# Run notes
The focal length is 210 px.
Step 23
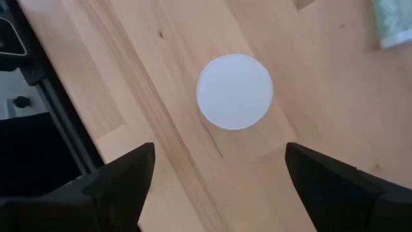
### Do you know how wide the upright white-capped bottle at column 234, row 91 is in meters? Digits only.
0.045

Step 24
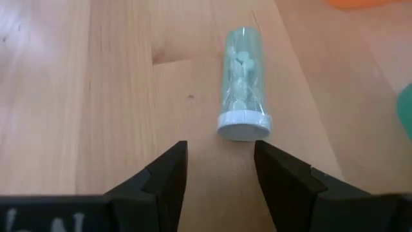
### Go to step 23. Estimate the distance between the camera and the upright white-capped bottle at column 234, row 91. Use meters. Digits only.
0.124

